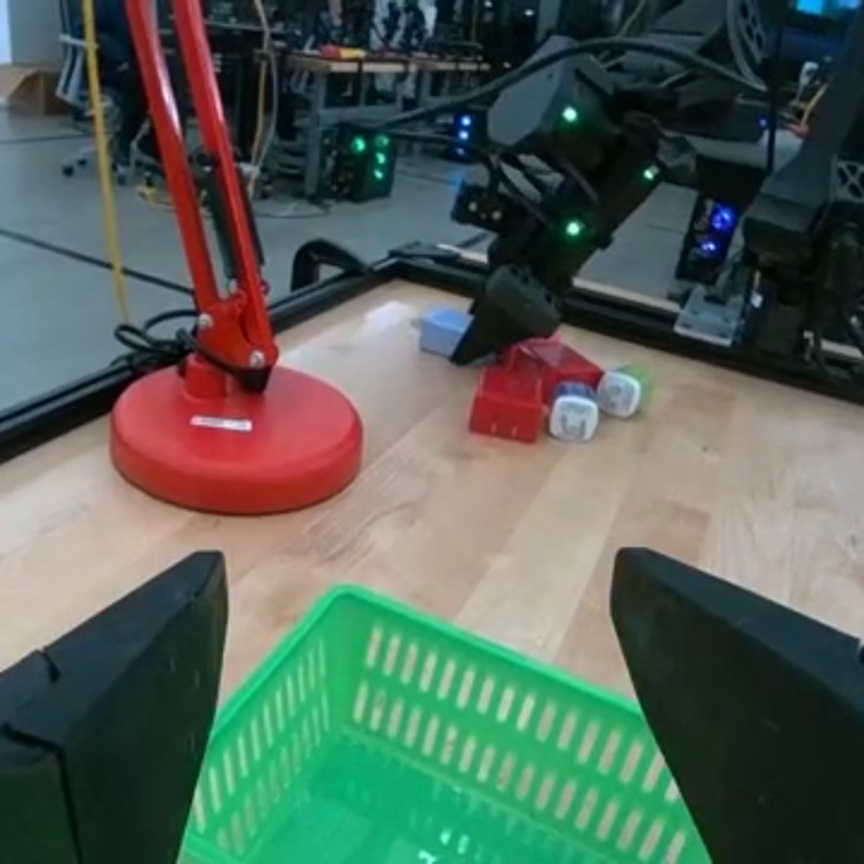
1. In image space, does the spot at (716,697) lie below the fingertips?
Yes.
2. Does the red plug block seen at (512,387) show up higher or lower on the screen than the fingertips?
The red plug block seen at (512,387) is higher in the photo.
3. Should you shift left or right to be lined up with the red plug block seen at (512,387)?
The answer is right.
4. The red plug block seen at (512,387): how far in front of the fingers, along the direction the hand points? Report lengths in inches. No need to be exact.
The red plug block seen at (512,387): 16 in.
